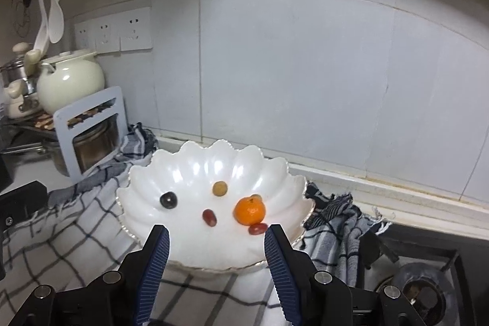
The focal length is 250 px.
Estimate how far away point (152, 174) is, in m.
0.412
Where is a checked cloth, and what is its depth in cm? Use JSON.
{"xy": [233, 301], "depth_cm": 26.4}
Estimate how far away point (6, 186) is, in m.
0.440
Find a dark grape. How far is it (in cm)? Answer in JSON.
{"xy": [168, 200], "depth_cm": 39.1}
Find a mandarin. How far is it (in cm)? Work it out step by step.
Position in the image: (249, 211)
Endpoints: (233, 217), (264, 205)
Size in pixels = sqrt((264 - 233)^2 + (217 - 205)^2) = 33 px
Physical size ≈ 5.1 cm
Depth = focal length * physical size / size in pixels = 250 * 5.1 / 33 = 38.6 cm
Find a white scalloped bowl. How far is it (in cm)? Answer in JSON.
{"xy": [181, 169], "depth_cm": 44.6}
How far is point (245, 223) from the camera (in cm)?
36.1
